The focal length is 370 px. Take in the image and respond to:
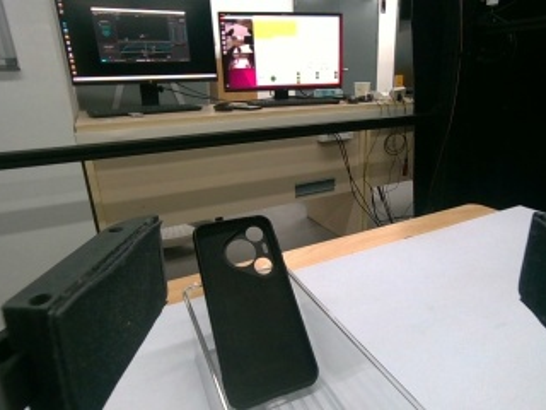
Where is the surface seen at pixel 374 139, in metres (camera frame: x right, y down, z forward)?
(0.503, -0.325, 1.796)

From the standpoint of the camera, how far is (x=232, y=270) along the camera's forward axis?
348 millimetres

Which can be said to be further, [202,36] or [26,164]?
[202,36]

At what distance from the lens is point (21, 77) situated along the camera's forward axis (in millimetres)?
1155

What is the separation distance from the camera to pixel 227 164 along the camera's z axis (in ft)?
5.030

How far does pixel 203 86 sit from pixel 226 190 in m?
0.779

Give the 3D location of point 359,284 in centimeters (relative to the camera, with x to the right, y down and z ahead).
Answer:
(10.9, 10.0, 46.1)

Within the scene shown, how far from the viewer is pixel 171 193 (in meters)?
1.477

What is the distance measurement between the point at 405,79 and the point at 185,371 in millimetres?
2194

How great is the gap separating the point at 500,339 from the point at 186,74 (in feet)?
5.542

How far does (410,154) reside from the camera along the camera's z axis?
190.0cm

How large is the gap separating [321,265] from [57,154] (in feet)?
2.671

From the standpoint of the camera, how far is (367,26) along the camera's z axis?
3.509m

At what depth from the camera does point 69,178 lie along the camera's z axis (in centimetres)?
128.8

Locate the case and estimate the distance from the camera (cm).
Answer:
[255,322], 32.6 cm

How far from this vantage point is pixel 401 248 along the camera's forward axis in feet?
1.786

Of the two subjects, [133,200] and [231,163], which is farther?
[231,163]

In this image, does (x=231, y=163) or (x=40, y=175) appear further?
(x=231, y=163)
